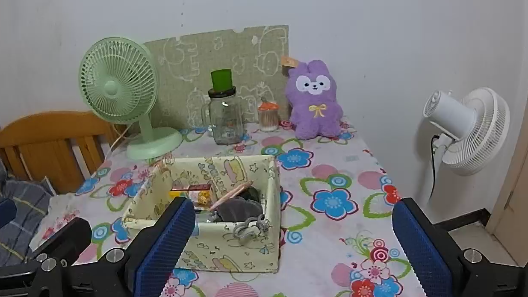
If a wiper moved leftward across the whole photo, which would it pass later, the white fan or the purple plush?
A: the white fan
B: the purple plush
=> B: the purple plush
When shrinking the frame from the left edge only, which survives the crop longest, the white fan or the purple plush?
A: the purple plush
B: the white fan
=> B: the white fan
